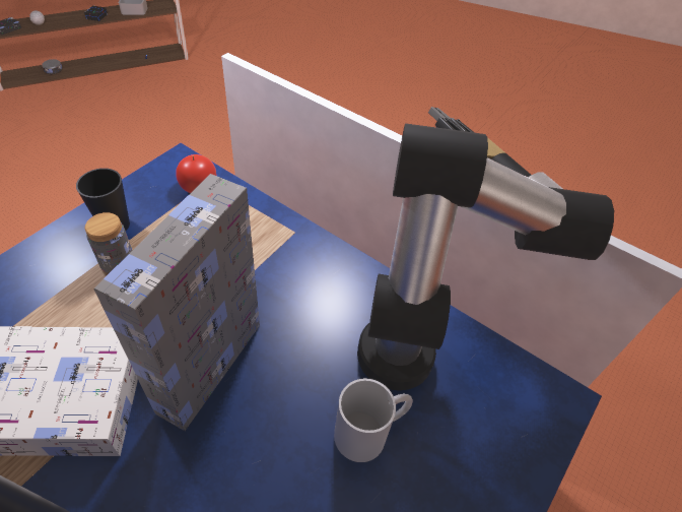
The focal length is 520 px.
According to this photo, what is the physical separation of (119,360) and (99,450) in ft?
0.40

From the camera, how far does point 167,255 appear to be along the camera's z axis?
54.9 cm

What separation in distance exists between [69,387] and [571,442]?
71.8 centimetres

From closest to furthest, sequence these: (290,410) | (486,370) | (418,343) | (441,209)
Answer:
1. (441,209)
2. (418,343)
3. (290,410)
4. (486,370)

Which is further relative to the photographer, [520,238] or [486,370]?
[486,370]

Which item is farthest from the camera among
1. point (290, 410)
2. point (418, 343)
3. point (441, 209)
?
point (290, 410)

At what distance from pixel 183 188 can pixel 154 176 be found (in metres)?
0.10

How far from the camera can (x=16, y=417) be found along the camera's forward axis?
0.67 m

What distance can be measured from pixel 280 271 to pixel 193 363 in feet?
0.98

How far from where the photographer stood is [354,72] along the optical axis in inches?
101.24

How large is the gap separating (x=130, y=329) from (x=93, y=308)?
36.5cm

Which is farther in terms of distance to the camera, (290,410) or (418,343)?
(290,410)

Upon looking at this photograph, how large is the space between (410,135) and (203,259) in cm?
28.5

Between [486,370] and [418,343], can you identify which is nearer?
[418,343]

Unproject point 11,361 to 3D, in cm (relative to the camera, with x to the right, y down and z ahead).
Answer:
(-47.1, 15.1, 71.9)

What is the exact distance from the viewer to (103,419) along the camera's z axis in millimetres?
676

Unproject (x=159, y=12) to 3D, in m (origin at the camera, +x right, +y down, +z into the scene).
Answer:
(-0.842, -1.130, 2.373)

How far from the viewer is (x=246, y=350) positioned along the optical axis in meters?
0.83

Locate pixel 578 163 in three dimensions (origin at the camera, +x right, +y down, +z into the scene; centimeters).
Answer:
(98.3, -38.4, 221.2)

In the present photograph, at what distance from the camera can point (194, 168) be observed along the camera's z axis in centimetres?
99.9

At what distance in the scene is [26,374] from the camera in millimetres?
708

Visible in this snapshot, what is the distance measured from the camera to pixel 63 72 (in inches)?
95.04

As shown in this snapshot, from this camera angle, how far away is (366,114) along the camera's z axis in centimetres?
234.9
